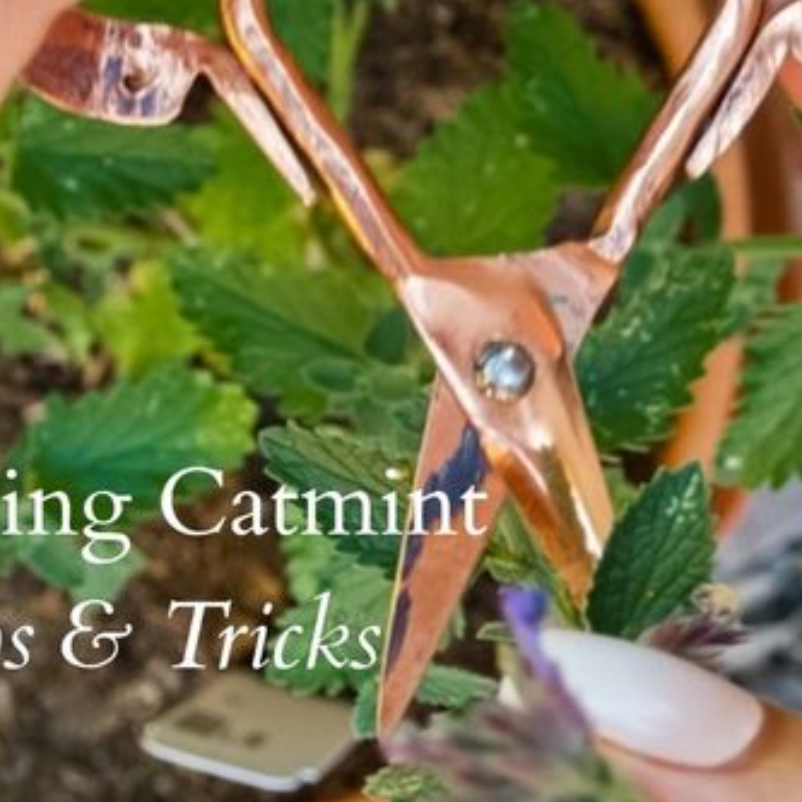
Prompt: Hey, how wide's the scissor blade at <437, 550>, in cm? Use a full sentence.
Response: The true width of the scissor blade at <437, 550> is 1.0 centimeters.

